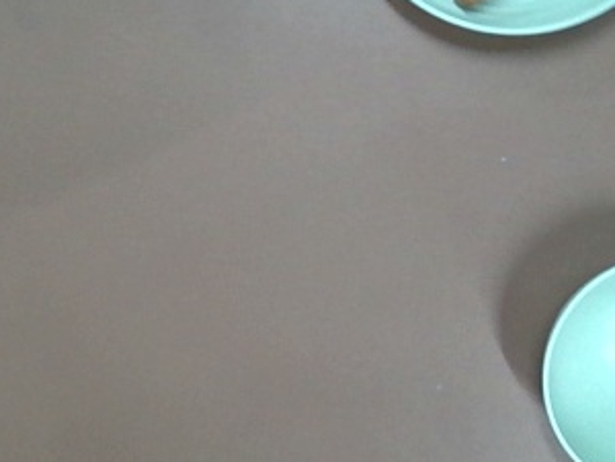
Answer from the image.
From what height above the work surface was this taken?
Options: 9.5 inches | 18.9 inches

18.9 inches

